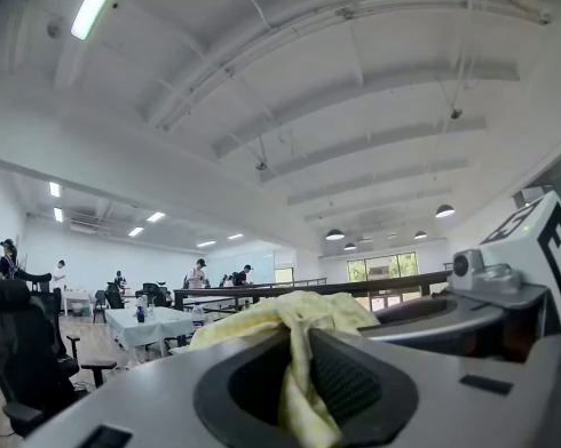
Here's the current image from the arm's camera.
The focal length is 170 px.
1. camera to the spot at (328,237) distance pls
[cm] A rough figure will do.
Around 469 cm.
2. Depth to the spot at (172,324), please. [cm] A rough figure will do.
That's 123 cm.
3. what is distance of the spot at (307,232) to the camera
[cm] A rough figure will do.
Its depth is about 630 cm.
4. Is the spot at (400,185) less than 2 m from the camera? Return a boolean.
False
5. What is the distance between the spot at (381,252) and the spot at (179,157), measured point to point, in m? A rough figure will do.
Around 6.01 m, point to point.
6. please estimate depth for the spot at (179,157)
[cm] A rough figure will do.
About 271 cm.
